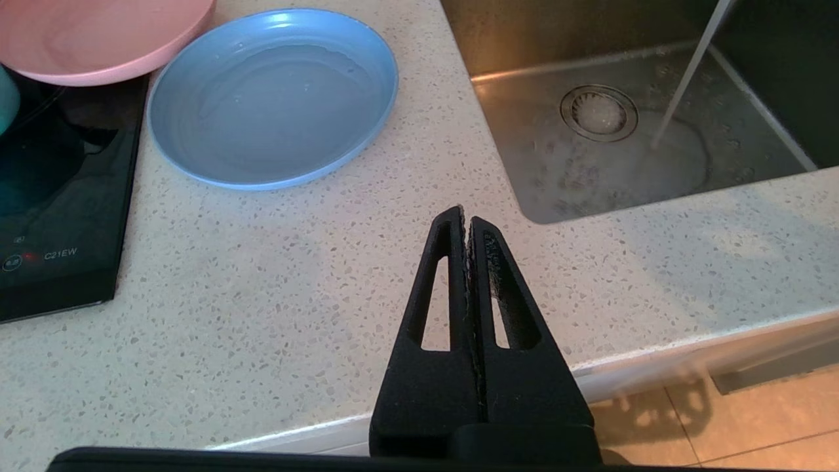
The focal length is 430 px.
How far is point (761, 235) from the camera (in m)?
0.30
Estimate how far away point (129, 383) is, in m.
0.28
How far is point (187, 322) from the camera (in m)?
0.29
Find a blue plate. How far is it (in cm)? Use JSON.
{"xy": [271, 98], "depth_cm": 38.0}
